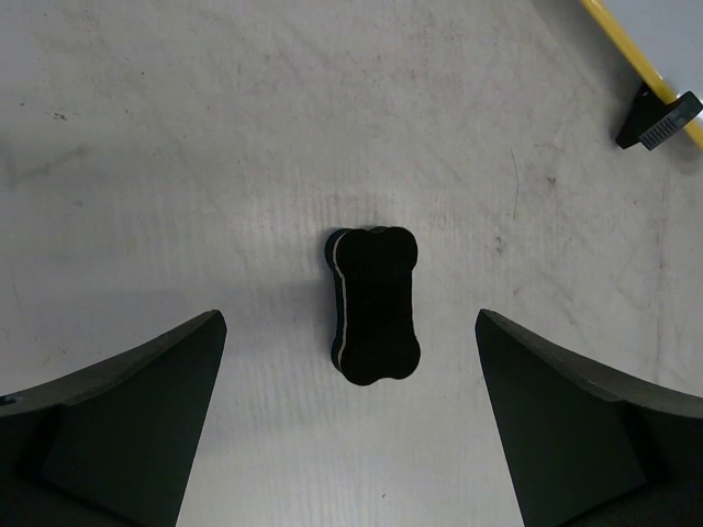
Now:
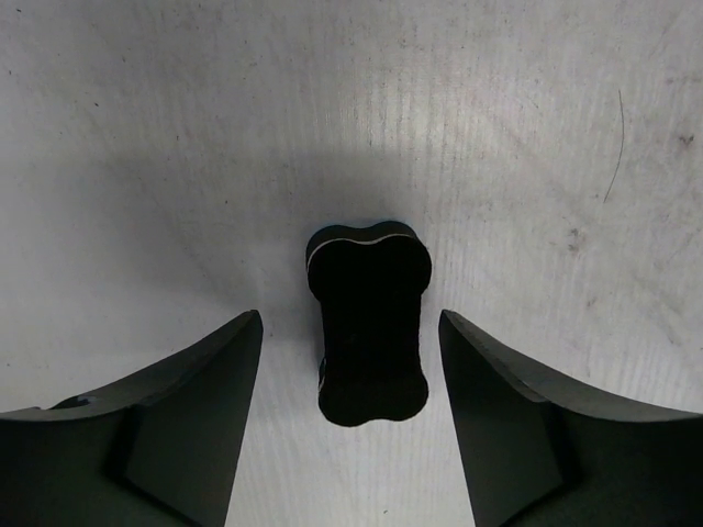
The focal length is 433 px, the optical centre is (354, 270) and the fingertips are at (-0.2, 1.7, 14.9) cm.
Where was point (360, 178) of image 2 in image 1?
[361, 196]
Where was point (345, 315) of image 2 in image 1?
[362, 286]
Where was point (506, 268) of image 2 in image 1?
[459, 265]
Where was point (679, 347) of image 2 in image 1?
[576, 327]
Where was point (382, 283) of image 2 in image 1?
[386, 262]
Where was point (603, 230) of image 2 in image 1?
[515, 238]
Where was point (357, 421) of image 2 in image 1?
[368, 380]
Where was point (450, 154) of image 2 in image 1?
[418, 182]
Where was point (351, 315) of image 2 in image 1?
[366, 286]
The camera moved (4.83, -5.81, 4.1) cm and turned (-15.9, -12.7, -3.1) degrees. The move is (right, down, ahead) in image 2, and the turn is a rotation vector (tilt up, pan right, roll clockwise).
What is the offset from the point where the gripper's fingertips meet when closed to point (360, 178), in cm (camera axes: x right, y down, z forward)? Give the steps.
Match in image 1: (361, 196)
Lens distortion: small
Corrected for the turn = (361, 196) rotated by (15.9, 12.7, 3.1) degrees = (473, 61)
Parallax in y = 61 - 178 = -117 px
Pixels from centre = 61 - 270 = -209 px
Depth = (focal length * move down - pixels from centre * move ahead) / parallax = (433 * (-5.81) - (-209) * 4.1) / (-117) = (-2515.73 - (-856.9)) / (-117) = -1658.83 / (-117) = 14.2 cm
Right of the camera = (x - centre x) * depth / focal length = (360 - 354) * 14.2 / 433 = 0.2 cm
Down from the camera = (y - centre y) * depth / focal length = (178 - 270) * 14.2 / 433 = -3.0 cm
Offset = (right, down, depth) - fingertips = (0.2, -3.0, 14.2) - (-0.2, 1.7, 14.9) = (0.4, -4.7, -0.7) cm
Is that point where the fingertips would close? no
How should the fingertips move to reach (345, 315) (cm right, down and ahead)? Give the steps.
Match in image 1: (362, 286)
Lens distortion: small
Corrected for the turn = (362, 286) rotated by (15.9, 12.7, 3.1) degrees = (465, 165)
Parallax in y = 165 - 315 = -150 px
Pixels from centre = 165 - 270 = -105 px
Depth = (focal length * move down - pixels from centre * move ahead) / parallax = (433 * (-5.81) - (-105) * 4.1) / (-150) = (-2515.73 - (-430.5)) / (-150) = -2085.23 / (-150) = 13.9 cm
Right of the camera = (x - centre x) * depth / focal length = (345 - 354) * 13.9 / 433 = -0.3 cm
Down from the camera = (y - centre y) * depth / focal length = (315 - 270) * 13.9 / 433 = 1.4 cm
Offset = (right, down, depth) - fingertips = (-0.3, 1.4, 13.9) - (-0.2, 1.7, 14.9) = (-0.1, -0.3, -1.0) cm
Is that point where the fingertips would close? yes
